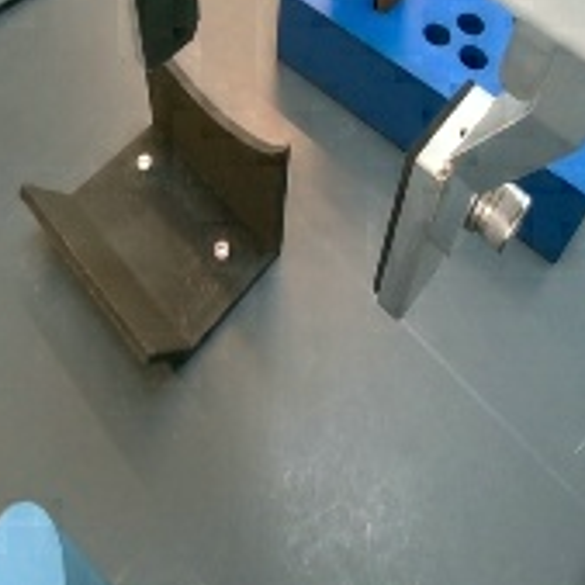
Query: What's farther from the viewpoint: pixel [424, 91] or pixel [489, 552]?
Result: That would be pixel [424, 91].
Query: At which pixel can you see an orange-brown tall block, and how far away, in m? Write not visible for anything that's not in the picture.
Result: not visible
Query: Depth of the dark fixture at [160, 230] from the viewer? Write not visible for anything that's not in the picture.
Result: Maybe 0.338 meters.
